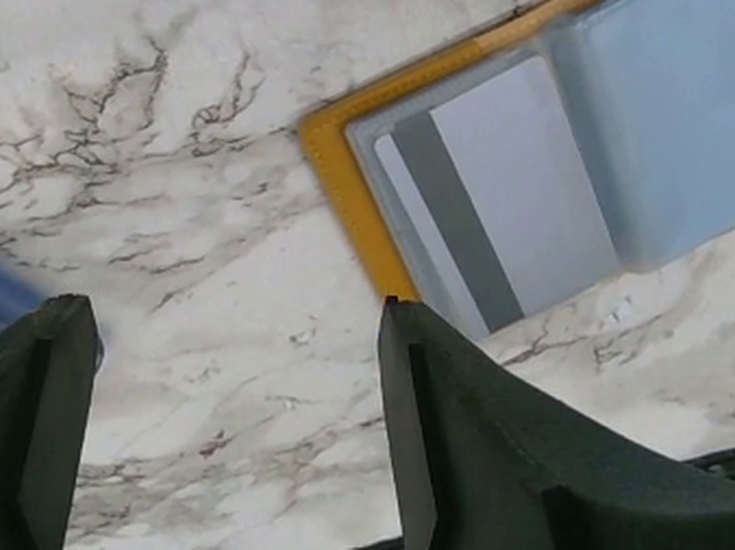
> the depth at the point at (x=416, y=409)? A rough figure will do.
About 0.12 metres.
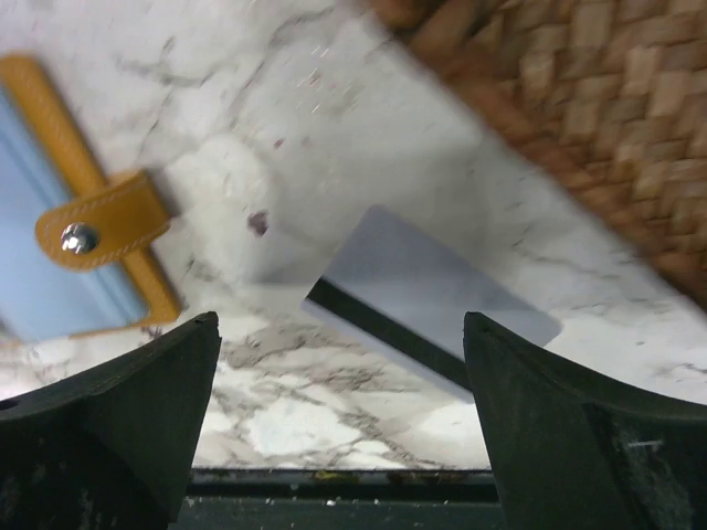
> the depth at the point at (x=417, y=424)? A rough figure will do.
About 0.20 metres.
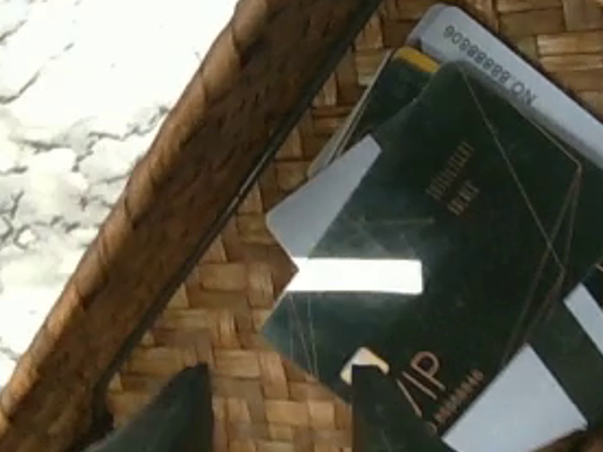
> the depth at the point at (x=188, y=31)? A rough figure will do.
About 0.22 metres.
